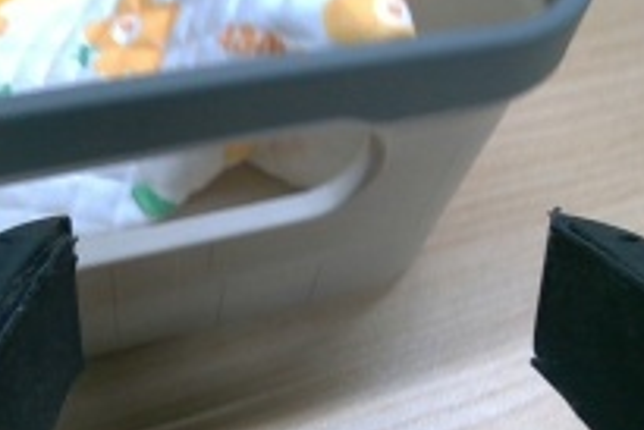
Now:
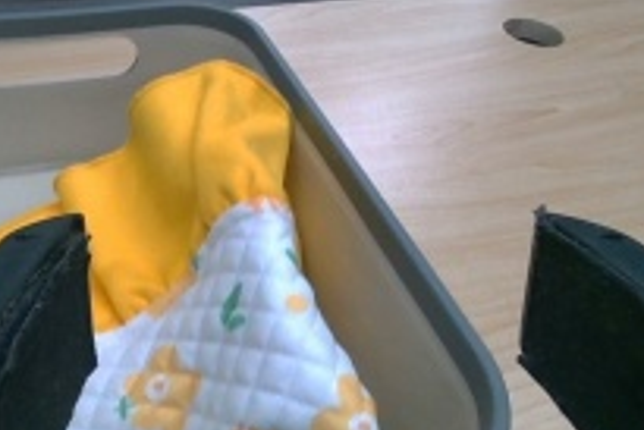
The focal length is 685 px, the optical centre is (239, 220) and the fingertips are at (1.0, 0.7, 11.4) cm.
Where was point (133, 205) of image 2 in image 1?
out of view
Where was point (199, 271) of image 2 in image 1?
out of view
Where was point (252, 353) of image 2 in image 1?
out of view
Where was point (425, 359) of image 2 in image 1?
out of view
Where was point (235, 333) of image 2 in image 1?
out of view
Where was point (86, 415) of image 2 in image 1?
[40, 73]
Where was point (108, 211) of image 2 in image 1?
out of view
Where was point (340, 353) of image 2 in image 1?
out of view
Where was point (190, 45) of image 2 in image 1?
out of view
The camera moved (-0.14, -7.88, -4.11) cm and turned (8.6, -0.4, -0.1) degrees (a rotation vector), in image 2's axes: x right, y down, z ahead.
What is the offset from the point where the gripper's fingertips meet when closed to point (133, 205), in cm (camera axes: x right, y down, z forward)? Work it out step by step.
In image 1: out of view, so can't triangulate
Estimated depth ≈ 27.6 cm
Right of the camera = (x − centre x) × depth / focal length = (133 − 239) × 27.6 / 685 = -4.3 cm
Down from the camera = (y − centre y) × depth / focal length = (205 − 220) × 27.6 / 685 = -0.6 cm
From the fingertips = (right, down, depth) − fingertips = (-4.3, -0.6, 27.6) − (1.0, 0.7, 11.4) = (-5.3, -1.3, 16.2) cm
Between the fingers? no
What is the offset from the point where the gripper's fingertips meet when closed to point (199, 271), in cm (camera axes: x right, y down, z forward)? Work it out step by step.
In image 1: out of view, so can't triangulate
Estimated depth ≈ 24.0 cm
Right of the camera = (x − centre x) × depth / focal length = (199 − 239) × 24.0 / 685 = -1.4 cm
Down from the camera = (y − centre y) × depth / focal length = (271 − 220) × 24.0 / 685 = 1.8 cm
From the fingertips = (right, down, depth) − fingertips = (-1.4, 1.8, 24.0) − (1.0, 0.7, 11.4) = (-2.4, 1.1, 12.6) cm
Between the fingers? no
